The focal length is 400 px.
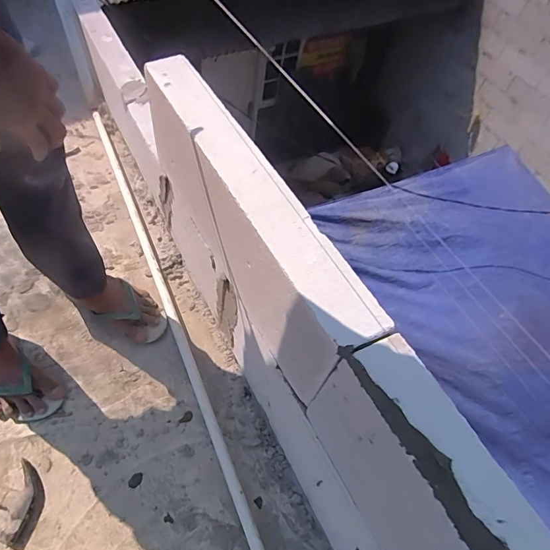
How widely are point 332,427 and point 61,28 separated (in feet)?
4.339

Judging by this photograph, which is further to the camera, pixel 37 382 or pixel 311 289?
pixel 37 382

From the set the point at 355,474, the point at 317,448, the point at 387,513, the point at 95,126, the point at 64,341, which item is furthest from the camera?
the point at 95,126

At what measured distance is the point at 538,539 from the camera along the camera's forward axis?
339 millimetres

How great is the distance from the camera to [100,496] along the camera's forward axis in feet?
2.141

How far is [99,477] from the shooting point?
0.670 meters

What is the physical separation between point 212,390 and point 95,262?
14.15 inches

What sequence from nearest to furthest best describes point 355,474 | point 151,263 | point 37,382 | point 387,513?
point 387,513 → point 355,474 → point 37,382 → point 151,263

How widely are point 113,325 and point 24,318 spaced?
199 millimetres

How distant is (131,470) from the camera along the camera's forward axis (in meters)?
0.684

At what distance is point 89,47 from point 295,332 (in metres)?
1.188

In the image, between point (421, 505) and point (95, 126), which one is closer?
point (421, 505)

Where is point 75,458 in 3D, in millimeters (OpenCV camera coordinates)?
(-375, 344, 680)

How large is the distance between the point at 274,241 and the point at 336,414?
8.79 inches

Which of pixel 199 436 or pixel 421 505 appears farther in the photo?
pixel 199 436

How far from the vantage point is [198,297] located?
0.929 meters

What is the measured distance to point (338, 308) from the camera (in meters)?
0.453

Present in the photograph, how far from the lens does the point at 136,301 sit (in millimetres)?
859

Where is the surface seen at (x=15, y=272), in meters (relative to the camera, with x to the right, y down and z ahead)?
(-0.622, -0.004, 0.891)

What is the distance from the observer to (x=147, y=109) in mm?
975

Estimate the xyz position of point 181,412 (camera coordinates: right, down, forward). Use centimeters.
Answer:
(-18.9, 27.8, 76.2)

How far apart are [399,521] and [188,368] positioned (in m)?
0.490

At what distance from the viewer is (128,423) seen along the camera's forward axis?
0.735 meters
